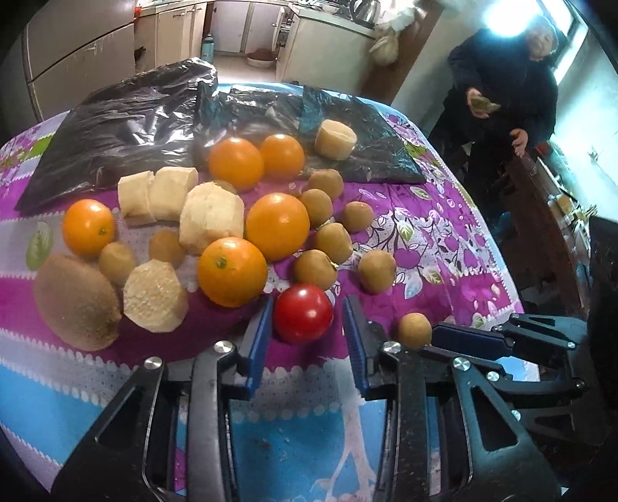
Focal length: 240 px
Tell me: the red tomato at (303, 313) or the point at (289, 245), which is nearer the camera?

The red tomato at (303, 313)

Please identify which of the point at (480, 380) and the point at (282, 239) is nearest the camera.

The point at (480, 380)

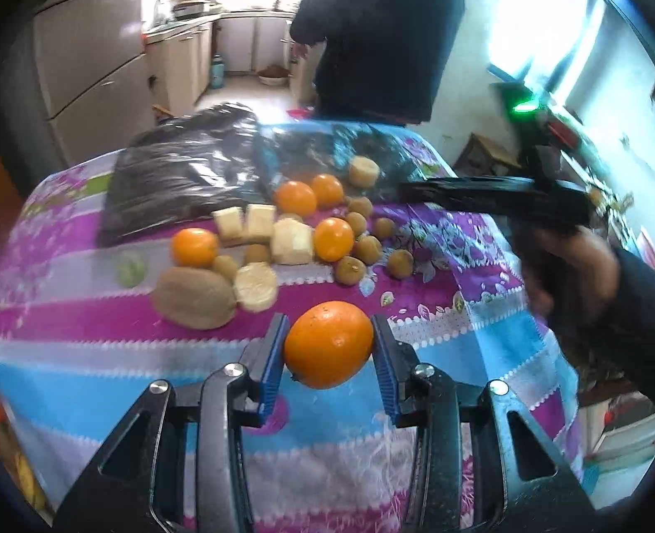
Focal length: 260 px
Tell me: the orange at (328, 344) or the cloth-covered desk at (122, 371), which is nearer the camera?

The orange

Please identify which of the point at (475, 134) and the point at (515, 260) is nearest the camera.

The point at (515, 260)

